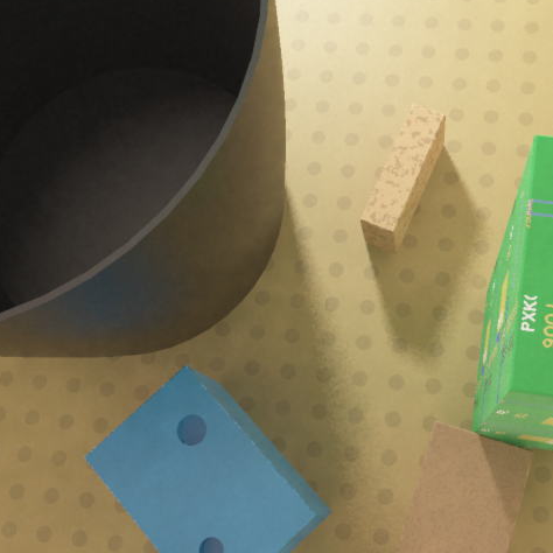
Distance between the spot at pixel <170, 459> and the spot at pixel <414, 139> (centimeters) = 22
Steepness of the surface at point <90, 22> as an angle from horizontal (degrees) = 80
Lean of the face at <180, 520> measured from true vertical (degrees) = 90
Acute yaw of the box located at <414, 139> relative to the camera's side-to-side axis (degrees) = 65
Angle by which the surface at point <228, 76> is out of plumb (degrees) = 10
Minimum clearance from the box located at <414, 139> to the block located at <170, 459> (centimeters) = 12
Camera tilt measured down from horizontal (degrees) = 72
